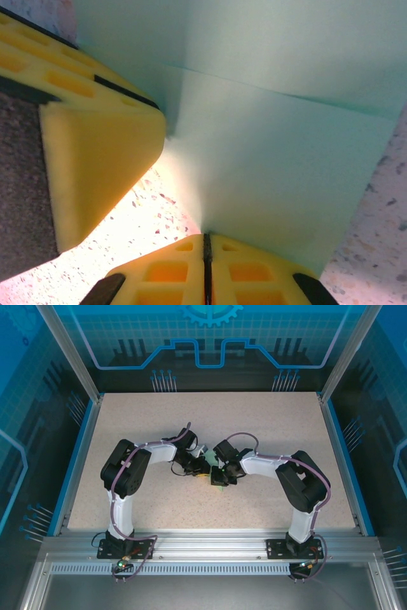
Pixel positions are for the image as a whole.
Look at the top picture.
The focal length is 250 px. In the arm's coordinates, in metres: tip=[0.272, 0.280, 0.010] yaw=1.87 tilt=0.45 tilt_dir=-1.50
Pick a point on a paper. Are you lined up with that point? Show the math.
Paper: pixel (274, 146)
Where the gripper would land: (210, 244)
Gap right in the picture: about 0.021 m
Gap up in the picture: about 0.043 m
Picture right, in the arm's axes = (cos(yaw), sin(yaw)) = (cos(1.87), sin(1.87)) = (-0.295, 0.956)
Picture up, in the arm's axes = (-sin(yaw), cos(yaw)) = (-0.956, -0.295)
Move = gap right * picture right + gap up * picture up = 0.021 * (-0.295, 0.956) + 0.043 * (-0.956, -0.295) = (-0.047, 0.007) m
New position = tip + move = (0.272, 0.280) + (-0.047, 0.007) = (0.225, 0.287) m
Distance to move = sqrt((-0.047)^2 + 0.007^2) = 0.048 m
Lined up (within 0.02 m)? 0.048 >= 0.02, so no
